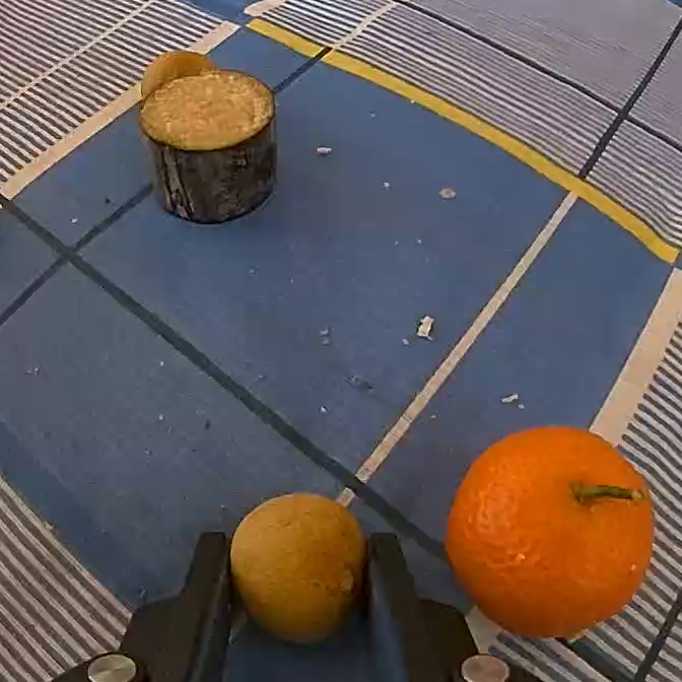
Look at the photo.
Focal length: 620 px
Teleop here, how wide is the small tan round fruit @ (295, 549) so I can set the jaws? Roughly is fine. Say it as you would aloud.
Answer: one inch
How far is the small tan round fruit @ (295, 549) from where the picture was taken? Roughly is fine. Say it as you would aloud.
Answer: four inches
